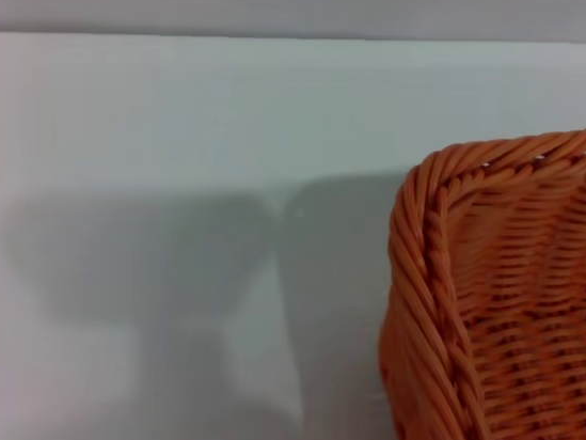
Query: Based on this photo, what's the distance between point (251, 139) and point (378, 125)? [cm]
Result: Approx. 7.6 cm
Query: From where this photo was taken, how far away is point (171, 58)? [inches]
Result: Approx. 14.6 in
